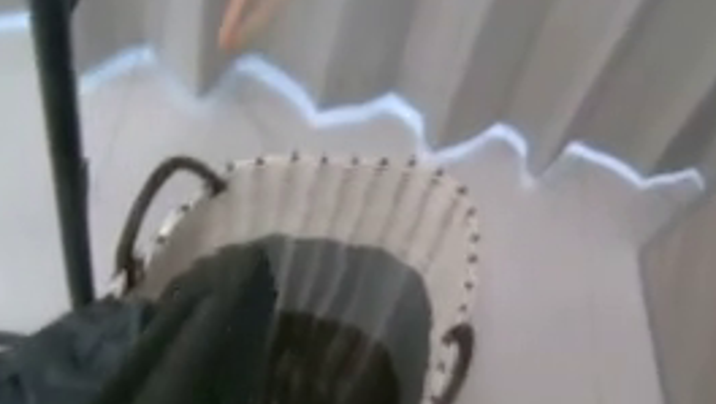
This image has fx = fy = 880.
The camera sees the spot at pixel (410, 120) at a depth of 160 centimeters.
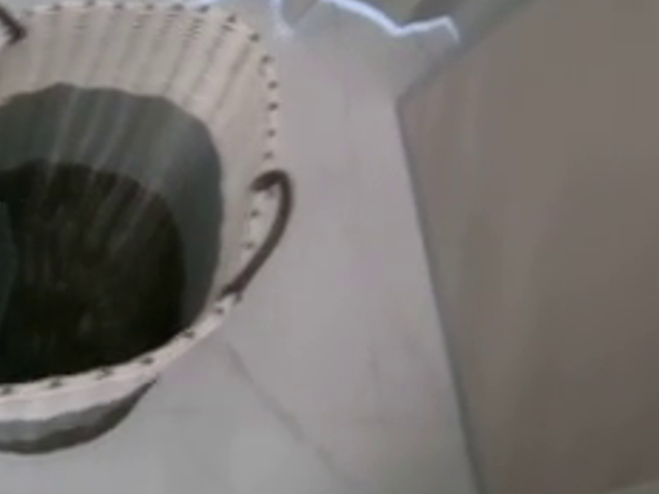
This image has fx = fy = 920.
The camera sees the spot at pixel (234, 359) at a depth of 131 centimeters.
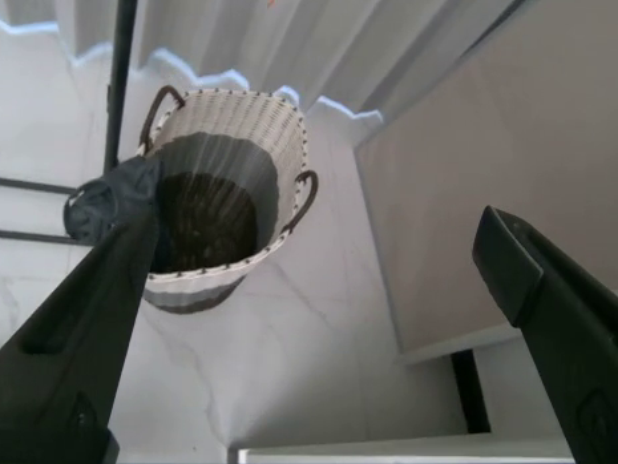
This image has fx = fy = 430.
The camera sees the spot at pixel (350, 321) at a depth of 131 centimeters.
